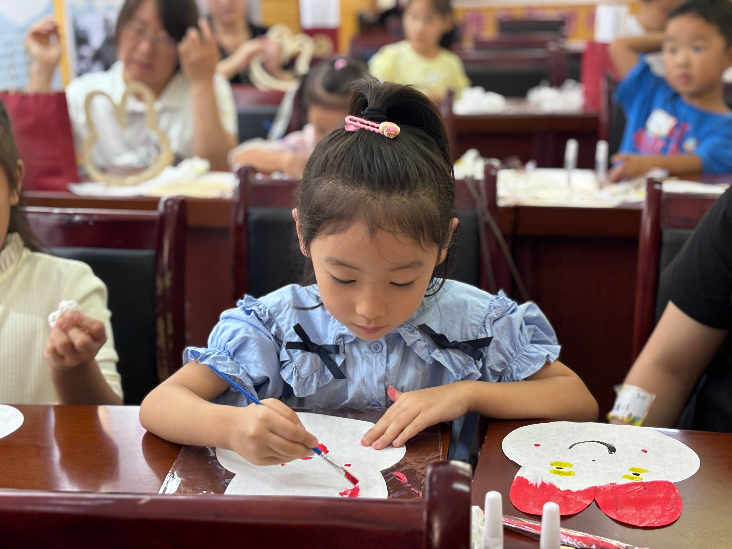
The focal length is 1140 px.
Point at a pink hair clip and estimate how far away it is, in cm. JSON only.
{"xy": [371, 126], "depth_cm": 111.5}
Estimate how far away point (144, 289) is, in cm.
146.2
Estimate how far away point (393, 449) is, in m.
1.04
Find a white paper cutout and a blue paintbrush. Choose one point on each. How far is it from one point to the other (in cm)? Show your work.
White paper cutout: pixel (317, 466), depth: about 101.7 cm
Blue paintbrush: pixel (314, 449), depth: about 99.9 cm
Offset in the image plane: about 1.8 cm
Depth offset = 101.7 - 99.9 = 1.8 cm
Total distance = sqrt(offset in the image plane^2 + depth offset^2) = sqrt(1.8^2 + 1.8^2) = 2.5 cm
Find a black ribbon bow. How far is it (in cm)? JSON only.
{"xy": [457, 345], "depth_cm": 120.1}
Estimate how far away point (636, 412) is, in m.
1.31
